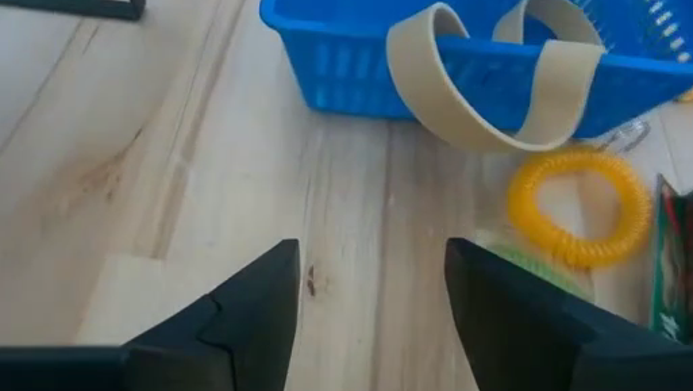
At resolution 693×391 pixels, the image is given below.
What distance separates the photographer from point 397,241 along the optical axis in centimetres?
16.6

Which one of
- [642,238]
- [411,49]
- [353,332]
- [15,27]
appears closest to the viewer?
[411,49]

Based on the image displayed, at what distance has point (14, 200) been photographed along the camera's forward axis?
0.527 ft

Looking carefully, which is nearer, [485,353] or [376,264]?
[485,353]

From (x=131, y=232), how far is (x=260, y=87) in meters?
0.081

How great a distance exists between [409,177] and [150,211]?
0.102 m

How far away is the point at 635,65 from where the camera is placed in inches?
5.41

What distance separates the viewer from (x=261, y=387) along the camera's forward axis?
0.238 feet

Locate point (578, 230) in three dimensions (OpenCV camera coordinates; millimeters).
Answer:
(91, 14, 174)

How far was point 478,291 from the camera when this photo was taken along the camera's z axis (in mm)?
88

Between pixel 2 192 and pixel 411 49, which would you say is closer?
pixel 411 49

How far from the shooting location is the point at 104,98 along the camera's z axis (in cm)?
18.4

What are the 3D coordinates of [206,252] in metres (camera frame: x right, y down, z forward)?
(-0.051, 0.020, 0.158)

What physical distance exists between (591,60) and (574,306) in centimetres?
9.6

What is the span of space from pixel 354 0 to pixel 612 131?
13.7 centimetres

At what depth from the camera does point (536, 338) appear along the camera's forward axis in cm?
6.9

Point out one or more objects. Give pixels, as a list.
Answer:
- blue bin (349, 15)

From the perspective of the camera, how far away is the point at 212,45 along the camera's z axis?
201 millimetres
